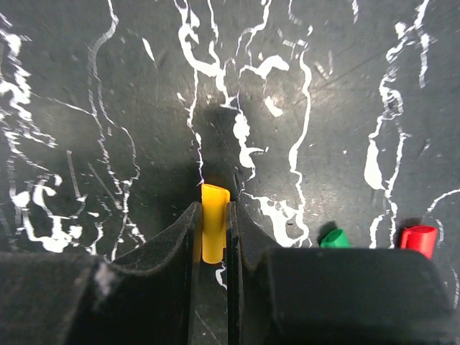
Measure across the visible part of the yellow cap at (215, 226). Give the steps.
Actual size ≈ 4.1 cm
Edge pixels: (215, 186), (216, 262)
Size in pixels = √((216 − 215)² + (262 − 186)²) = 76 px
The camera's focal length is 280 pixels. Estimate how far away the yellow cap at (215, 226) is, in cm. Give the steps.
Distance from the camera = focal length × actual size ÷ size in pixels = 280 × 4.1 ÷ 76 = 15.1 cm
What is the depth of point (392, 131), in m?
0.149
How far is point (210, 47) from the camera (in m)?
0.140
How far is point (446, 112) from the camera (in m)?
0.147
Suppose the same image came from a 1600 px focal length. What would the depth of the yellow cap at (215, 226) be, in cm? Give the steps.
Distance from the camera = focal length × actual size ÷ size in pixels = 1600 × 4.1 ÷ 76 = 86.3 cm
